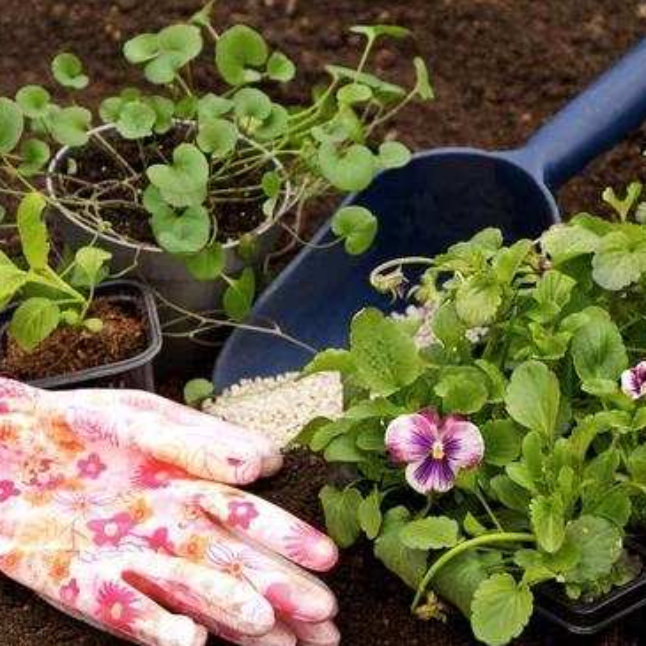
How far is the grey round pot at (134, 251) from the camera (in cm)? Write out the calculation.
Endpoints: (63, 146), (217, 352)
True size: about 13.4 cm
Size in pixels = sqrt((217 - 63)^2 + (352 - 146)^2) = 257 px
Focal length: about 3040 px
Distance = focal length * true size / size in pixels = 3040 * 13.4 / 257 = 158.5 cm
